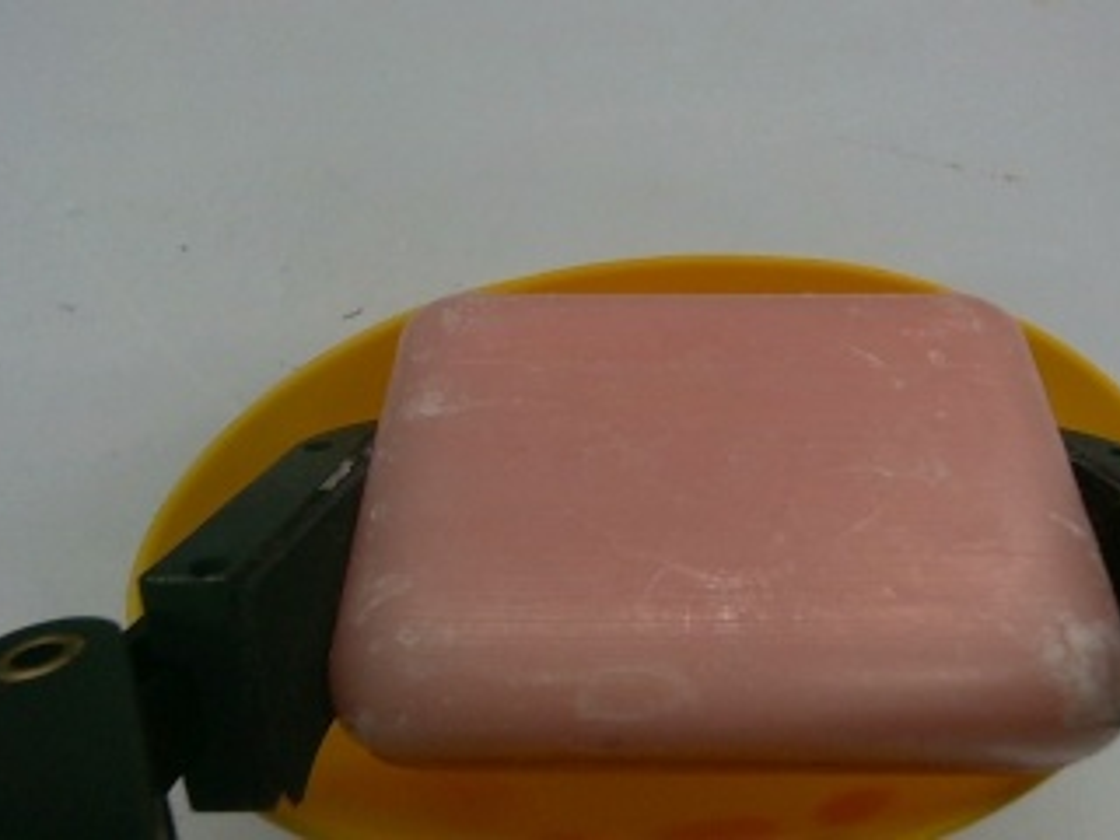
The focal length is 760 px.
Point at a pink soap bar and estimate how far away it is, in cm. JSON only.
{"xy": [726, 551], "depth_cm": 6.8}
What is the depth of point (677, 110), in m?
0.192
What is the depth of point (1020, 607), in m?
0.065
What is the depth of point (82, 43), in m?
0.195
